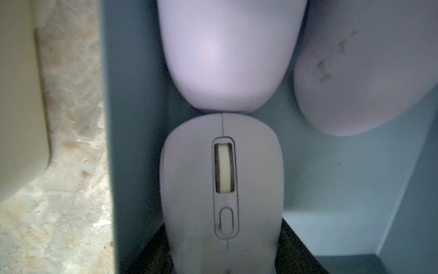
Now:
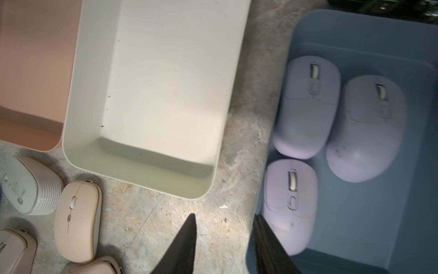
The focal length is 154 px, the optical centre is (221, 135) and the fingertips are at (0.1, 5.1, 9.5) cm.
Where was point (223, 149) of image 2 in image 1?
[60, 101]
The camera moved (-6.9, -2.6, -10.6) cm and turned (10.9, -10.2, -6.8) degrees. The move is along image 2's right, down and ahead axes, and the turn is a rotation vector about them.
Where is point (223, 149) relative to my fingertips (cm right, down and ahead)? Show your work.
Match in image 1: (60, 101)
Lens distortion: small
With the camera's turn undone = (60, 101) rotated by (-10.9, 10.2, 6.8) degrees = (115, 119)
Disparity in x = 115 - 223 = -108 px
Pixels from centre = 115 - 221 = -106 px
Depth = (focal length × move right - pixels from centre × move ahead) / disparity = (154 × (-6.9) - (-106) × (-10.6)) / (-108) = (-1062.6 - 1123.6) / (-108) = -2186.2 / (-108) = 20.2 cm
Right of the camera = (x - centre x) × depth / focal length = (223 - 221) × 20.2 / 154 = 0.3 cm
Down from the camera = (y - centre y) × depth / focal length = (149 - 135) × 20.2 / 154 = 1.8 cm
From the fingertips = (right, down, depth) - fingertips = (0.3, 1.8, 20.2) - (0.1, 5.1, 9.5) = (0.2, -3.3, 10.7) cm
Would the fingertips close on that exact spot? no
